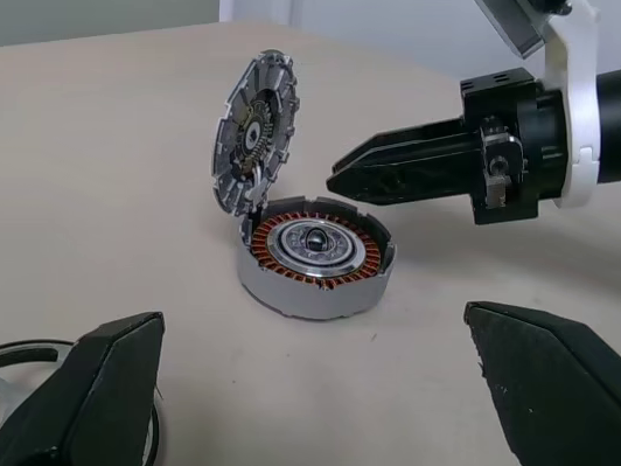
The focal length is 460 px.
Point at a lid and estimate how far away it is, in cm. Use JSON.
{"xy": [256, 126], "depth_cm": 23.8}
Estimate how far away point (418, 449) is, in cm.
18.2
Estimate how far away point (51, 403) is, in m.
0.07
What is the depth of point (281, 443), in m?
0.18
